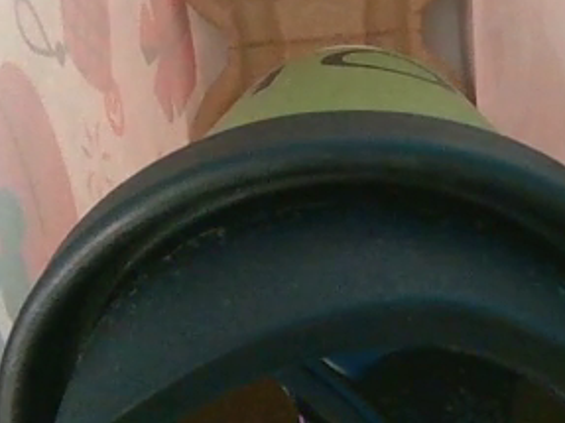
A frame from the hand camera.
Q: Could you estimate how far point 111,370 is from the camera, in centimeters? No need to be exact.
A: 7 cm.
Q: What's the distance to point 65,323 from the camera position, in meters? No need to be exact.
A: 0.09 m.
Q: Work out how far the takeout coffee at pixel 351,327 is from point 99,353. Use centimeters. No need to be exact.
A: 3 cm.
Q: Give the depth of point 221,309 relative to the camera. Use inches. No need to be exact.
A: 3 in.
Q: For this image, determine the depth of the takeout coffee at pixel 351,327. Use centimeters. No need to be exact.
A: 7 cm.
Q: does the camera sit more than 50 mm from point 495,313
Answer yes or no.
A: Yes.
